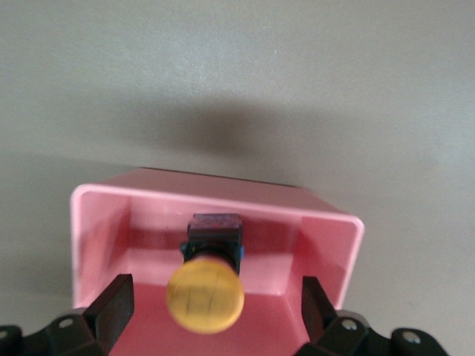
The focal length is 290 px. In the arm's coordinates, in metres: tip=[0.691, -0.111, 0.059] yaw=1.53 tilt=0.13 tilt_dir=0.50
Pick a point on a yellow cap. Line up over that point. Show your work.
Yellow cap: at (205, 291)
Spot straight below the gripper: (220, 283)
Offset right in the picture ≈ -0.008 m
Offset up in the picture ≈ 0.013 m, ignoring height (the point only appears below the landing spot because of the viewpoint)
Picture right, in the arm's axes = (cos(yaw), sin(yaw)) = (cos(1.53), sin(1.53)) = (0.041, 0.999)
Picture up, in the arm's axes = (-sin(yaw), cos(yaw)) = (-0.999, 0.041)
Move = offset right * picture right + offset up * picture up = -0.008 * (0.041, 0.999) + 0.013 * (-0.999, 0.041) = (-0.013, -0.007) m
Goal = tip + move = (0.691, -0.111) + (-0.013, -0.007) = (0.678, -0.118) m
Distance to move = sqrt((-0.013)^2 + (-0.007)^2) = 0.015 m
Lined up to begin with (within 0.02 m)? 0.015 < 0.02, so yes
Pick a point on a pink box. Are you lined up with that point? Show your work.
Pink box: at (130, 218)
Spot straight below the gripper: (220, 283)
Offset right in the picture ≈ -0.065 m
Offset up in the picture ≈ 0.019 m
Picture right, in the arm's axes = (cos(yaw), sin(yaw)) = (cos(1.53), sin(1.53)) = (0.041, 0.999)
Picture up, in the arm's axes = (-sin(yaw), cos(yaw)) = (-0.999, 0.041)
Move = offset right * picture right + offset up * picture up = -0.065 * (0.041, 0.999) + 0.019 * (-0.999, 0.041) = (-0.022, -0.064) m
Goal = tip + move = (0.691, -0.111) + (-0.022, -0.064) = (0.669, -0.175) m
Distance to move = sqrt((-0.022)^2 + (-0.064)^2) = 0.068 m
Lined up (within 0.02 m)? 0.068 >= 0.02, so no
